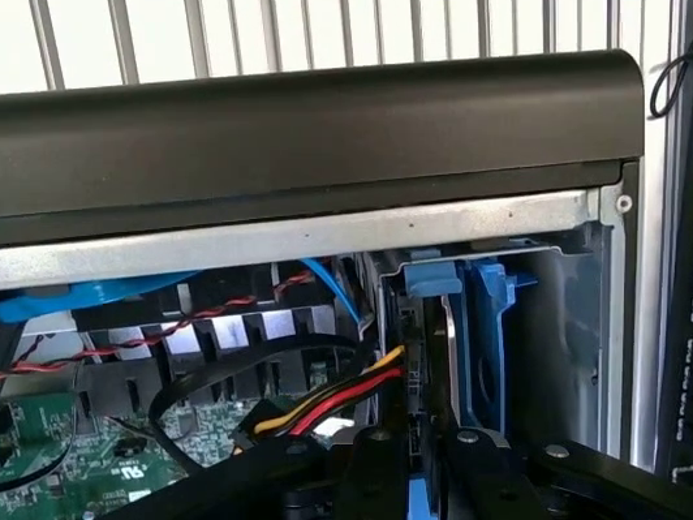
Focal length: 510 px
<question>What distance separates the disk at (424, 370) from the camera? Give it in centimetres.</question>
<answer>17.0 cm</answer>
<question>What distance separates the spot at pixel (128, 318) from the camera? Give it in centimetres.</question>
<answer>21.2 cm</answer>
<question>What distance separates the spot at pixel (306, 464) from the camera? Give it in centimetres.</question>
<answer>9.9 cm</answer>
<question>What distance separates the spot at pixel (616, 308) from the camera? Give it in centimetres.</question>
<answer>15.1 cm</answer>
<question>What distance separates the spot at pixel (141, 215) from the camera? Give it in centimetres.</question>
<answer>13.6 cm</answer>
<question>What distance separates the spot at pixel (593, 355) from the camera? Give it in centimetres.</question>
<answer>17.2 cm</answer>
